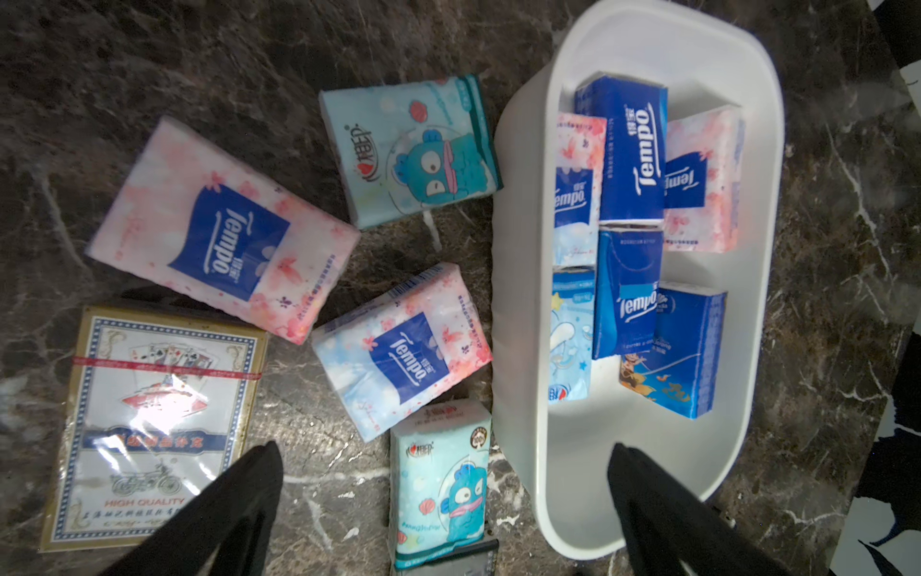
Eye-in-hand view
### Measure the teal cartoon pack at column 407, row 133 for me, longest side.
about 6.9 cm

